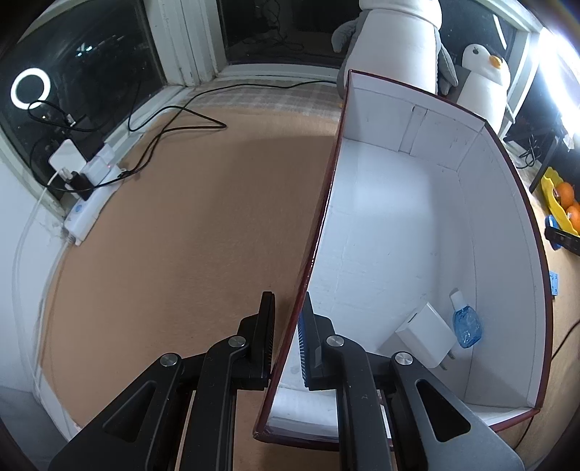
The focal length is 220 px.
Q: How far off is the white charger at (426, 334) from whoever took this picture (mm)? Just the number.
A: 137
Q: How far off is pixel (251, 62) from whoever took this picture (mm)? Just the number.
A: 403
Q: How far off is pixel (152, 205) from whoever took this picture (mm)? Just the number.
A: 236
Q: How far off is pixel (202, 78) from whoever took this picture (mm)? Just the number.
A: 399
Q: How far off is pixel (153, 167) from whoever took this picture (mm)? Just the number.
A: 268
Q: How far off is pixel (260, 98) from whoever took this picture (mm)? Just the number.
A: 344
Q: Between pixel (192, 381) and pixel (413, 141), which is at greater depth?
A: pixel (413, 141)
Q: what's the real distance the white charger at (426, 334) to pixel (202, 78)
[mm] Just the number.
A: 611
